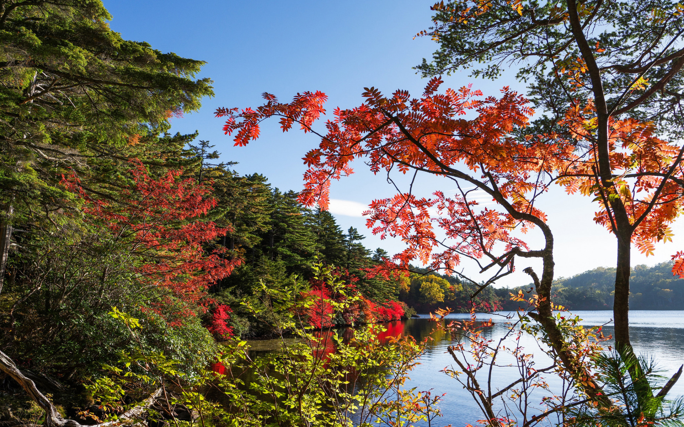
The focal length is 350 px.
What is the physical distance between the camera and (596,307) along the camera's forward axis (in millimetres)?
56594

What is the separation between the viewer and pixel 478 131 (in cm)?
225

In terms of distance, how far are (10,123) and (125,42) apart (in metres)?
2.39

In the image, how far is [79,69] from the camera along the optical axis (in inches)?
235

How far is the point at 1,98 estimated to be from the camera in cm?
558

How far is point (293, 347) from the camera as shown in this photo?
2857mm

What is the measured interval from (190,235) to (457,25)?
8.69m

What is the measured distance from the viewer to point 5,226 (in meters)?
6.36

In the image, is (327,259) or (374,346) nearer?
(374,346)

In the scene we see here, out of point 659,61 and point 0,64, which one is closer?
point 659,61

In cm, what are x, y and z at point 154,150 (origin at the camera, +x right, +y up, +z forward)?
(-746, 252, 1390)

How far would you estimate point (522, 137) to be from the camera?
14.4 feet

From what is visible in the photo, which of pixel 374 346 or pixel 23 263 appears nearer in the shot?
pixel 374 346

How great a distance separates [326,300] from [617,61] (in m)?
3.91

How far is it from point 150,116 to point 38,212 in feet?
8.39

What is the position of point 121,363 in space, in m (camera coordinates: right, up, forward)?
(-4.26, -2.90, 6.75)

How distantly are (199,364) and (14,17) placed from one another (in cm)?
718

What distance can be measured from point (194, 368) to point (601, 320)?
40156mm

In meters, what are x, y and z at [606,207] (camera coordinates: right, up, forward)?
(1.44, 0.03, 1.90)

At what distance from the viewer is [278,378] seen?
31.8 feet

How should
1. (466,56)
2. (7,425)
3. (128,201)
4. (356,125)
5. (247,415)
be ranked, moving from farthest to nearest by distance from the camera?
1. (128,201)
2. (7,425)
3. (466,56)
4. (247,415)
5. (356,125)

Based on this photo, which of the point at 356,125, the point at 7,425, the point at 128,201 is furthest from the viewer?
the point at 128,201

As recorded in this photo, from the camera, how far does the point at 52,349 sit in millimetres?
5953
